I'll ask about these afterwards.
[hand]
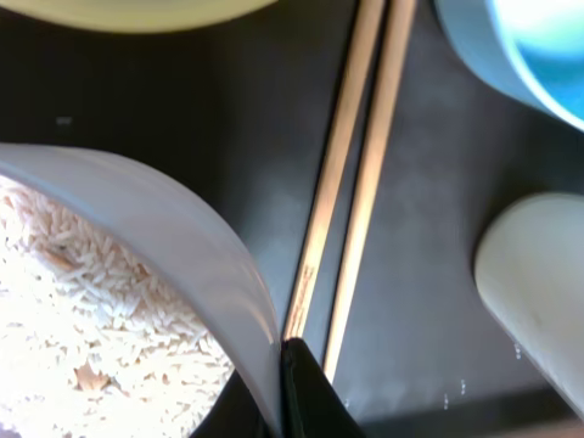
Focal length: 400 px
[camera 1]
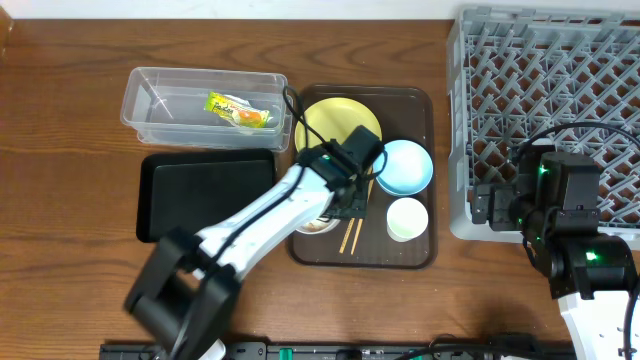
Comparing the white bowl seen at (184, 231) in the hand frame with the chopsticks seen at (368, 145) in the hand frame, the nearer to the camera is the white bowl.
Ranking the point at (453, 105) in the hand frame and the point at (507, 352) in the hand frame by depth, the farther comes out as the point at (507, 352) in the hand frame.
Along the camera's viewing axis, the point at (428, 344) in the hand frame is 184 millimetres out.
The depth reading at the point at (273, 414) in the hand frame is 62 millimetres.
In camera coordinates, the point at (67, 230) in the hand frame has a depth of 118 millimetres.
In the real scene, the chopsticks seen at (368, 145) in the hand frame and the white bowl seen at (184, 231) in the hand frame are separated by 84 millimetres, point to point.
